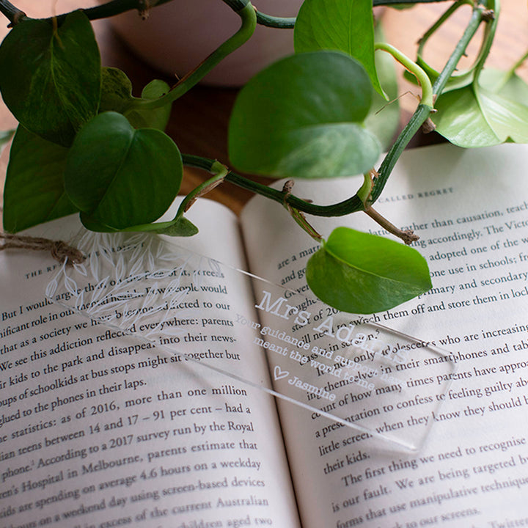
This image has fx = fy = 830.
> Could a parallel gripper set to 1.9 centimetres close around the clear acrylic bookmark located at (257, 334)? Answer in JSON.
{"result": false}
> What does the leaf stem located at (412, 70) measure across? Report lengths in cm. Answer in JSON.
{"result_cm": 0.3}
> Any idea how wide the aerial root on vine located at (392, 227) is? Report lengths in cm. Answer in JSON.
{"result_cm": 0.3}
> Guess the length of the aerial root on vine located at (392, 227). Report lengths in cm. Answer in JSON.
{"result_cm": 2.1}
